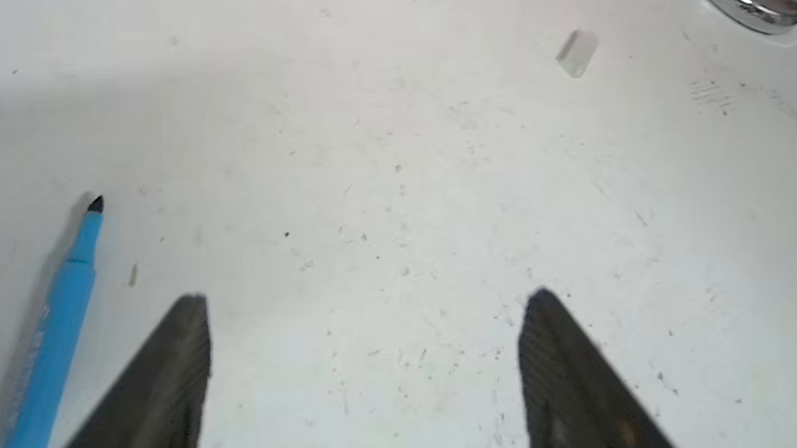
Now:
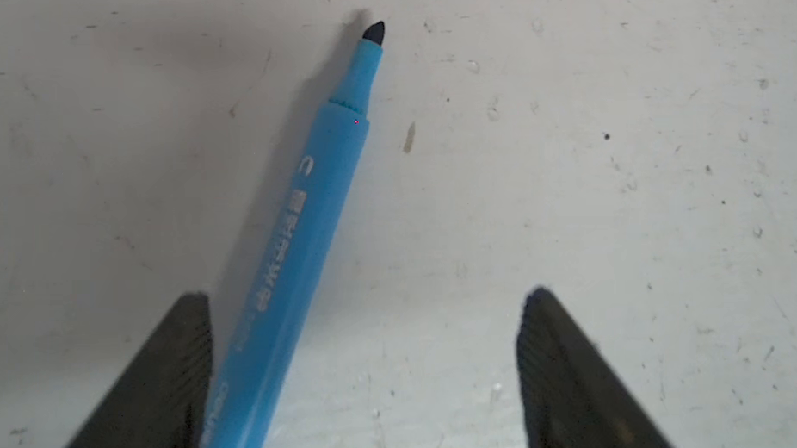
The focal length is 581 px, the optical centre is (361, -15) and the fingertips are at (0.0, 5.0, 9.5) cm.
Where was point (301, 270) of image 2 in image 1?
[44, 390]
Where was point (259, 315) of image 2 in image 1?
[9, 432]
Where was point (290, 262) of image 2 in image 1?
[33, 385]
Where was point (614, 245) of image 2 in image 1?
[299, 310]
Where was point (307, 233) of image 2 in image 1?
[48, 362]
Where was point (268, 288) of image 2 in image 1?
[16, 410]
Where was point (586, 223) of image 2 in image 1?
[276, 300]
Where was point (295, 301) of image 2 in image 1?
[40, 414]
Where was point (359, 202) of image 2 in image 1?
[93, 330]
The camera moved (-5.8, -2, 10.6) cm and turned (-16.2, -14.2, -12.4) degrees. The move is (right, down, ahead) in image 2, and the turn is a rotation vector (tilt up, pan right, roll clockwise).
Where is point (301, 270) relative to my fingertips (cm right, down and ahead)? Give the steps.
Same point in image 1: (44, 390)
Lens distortion: small, but non-square pixels can throw off triangulation
Estimated depth: about 14.3 cm
Right of the camera: about -1.5 cm
Down from the camera: about 6.6 cm
From the fingertips = (right, down, depth) - fingertips = (-1.5, 6.6, 14.3) - (0.0, 5.0, 9.5) = (-1.5, 1.6, 4.8) cm
If I closed now, would that point be between the fingertips? no
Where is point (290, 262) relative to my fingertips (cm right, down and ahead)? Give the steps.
Same point in image 1: (33, 385)
Lens distortion: small, but non-square pixels can throw off triangulation
Estimated depth: about 14.2 cm
Right of the camera: about -1.7 cm
Down from the camera: about 6.3 cm
From the fingertips = (right, down, depth) - fingertips = (-1.7, 6.3, 14.2) - (0.0, 5.0, 9.5) = (-1.7, 1.3, 4.7) cm
If I closed now, would that point be between the fingertips? no
